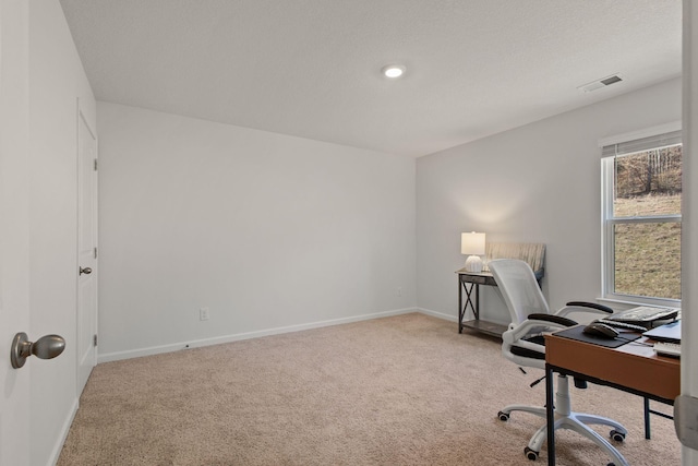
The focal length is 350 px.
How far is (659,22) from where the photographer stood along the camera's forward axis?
2053mm

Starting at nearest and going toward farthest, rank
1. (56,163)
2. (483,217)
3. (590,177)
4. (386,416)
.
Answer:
(56,163) < (386,416) < (590,177) < (483,217)

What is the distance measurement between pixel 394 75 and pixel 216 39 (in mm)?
1267

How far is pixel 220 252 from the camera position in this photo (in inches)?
149

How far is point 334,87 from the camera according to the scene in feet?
9.59

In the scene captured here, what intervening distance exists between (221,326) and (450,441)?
263 centimetres

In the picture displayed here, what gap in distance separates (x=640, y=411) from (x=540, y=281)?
1543 mm

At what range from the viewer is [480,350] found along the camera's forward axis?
3492mm

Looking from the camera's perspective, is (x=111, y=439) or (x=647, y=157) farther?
(x=647, y=157)

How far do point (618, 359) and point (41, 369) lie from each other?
2.39m

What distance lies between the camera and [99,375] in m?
2.86

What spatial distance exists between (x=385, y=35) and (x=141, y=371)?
10.5ft

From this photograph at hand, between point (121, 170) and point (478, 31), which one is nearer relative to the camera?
point (478, 31)

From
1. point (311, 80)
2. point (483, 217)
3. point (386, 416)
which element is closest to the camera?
point (386, 416)

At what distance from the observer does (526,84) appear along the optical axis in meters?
2.85

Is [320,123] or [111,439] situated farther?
[320,123]

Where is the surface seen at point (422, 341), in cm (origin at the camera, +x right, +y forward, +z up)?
(79, 382, -116)

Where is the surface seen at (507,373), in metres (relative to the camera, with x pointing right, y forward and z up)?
(1.30, 2.91, -1.16)

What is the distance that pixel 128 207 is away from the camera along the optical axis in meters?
3.31

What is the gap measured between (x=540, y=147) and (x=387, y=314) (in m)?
2.82

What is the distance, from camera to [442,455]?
6.05ft

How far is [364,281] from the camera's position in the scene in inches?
190

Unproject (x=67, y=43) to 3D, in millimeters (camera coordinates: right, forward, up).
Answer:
(-1663, 2088, 1120)
